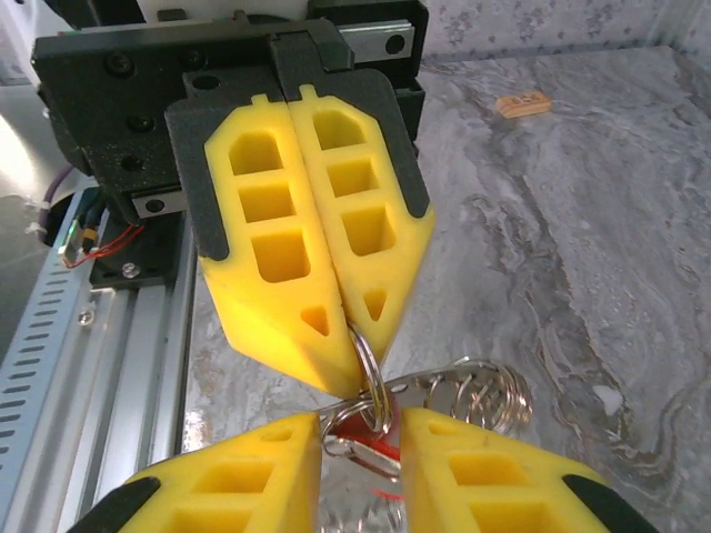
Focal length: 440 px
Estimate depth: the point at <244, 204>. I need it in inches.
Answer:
3.6 in.
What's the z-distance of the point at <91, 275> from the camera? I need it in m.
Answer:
0.364 m.
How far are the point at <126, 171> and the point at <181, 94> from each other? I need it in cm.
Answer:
2.9 cm.
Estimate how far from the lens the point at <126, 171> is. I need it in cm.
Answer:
12.2 cm.
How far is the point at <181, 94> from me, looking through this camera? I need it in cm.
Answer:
10.9 cm.
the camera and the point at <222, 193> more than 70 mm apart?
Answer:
Yep.
